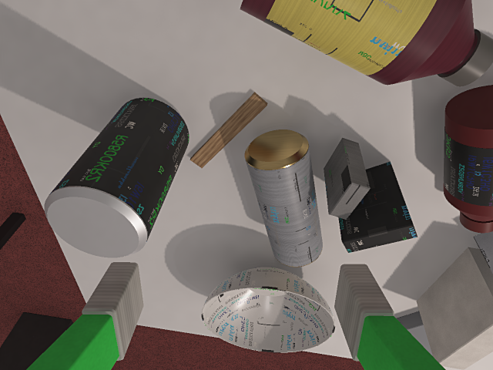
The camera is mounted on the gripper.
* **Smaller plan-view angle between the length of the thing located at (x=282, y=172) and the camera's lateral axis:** 76°
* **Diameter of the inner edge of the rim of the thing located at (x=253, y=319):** 16cm
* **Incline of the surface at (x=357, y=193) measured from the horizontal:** 0°
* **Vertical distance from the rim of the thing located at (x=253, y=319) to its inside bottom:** 6cm
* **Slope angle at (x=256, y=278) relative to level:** 67°
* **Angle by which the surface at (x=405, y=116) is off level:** 0°
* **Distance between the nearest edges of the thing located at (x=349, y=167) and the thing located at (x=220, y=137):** 7cm
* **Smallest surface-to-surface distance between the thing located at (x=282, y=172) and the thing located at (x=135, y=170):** 5cm
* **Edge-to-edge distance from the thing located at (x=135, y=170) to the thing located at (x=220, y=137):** 1cm
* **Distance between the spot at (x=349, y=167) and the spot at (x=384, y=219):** 5cm
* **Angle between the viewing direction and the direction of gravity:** 42°
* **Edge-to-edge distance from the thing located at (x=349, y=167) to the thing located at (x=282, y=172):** 1cm
